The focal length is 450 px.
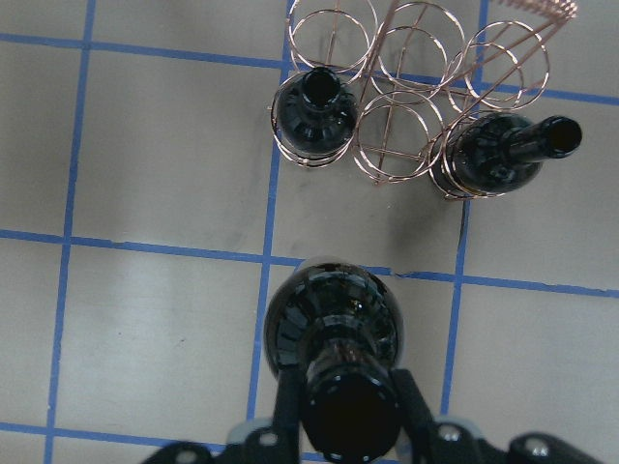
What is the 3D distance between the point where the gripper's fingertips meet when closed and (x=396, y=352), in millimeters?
80

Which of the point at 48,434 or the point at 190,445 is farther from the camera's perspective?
the point at 48,434

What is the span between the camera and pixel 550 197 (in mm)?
552

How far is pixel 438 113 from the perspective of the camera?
1.781 ft

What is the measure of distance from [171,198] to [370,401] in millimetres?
464

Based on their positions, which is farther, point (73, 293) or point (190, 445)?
point (73, 293)

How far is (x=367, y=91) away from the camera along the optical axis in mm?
546

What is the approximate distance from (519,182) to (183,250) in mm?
381

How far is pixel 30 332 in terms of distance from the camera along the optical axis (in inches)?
21.55

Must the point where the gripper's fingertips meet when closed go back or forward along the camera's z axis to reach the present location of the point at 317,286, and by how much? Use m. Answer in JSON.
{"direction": "forward", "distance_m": 0.072}

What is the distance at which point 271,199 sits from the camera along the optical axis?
54.8 cm

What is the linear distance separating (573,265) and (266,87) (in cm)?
43.8

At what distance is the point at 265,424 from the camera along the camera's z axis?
0.392 ft

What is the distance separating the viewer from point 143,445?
0.553m

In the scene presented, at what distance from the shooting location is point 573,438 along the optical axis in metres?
0.558

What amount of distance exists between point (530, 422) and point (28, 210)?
0.674 meters

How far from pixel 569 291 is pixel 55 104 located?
2.205 feet

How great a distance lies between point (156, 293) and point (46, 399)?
0.624 ft

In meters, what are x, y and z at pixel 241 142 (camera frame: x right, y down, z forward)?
(-0.090, -0.106, 0.546)

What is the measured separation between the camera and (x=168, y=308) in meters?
0.549

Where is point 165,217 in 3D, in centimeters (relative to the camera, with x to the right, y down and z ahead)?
(-18.3, -1.4, 54.7)

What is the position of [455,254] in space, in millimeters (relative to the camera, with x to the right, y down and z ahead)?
(172, 32, 551)

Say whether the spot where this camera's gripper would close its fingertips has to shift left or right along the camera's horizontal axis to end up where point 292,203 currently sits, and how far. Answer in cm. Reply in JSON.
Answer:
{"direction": "left", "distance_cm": 3.9}

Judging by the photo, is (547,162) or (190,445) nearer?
(190,445)

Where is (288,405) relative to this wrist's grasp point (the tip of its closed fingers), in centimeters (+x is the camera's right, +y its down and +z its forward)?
(-1.9, -0.8, -2.9)
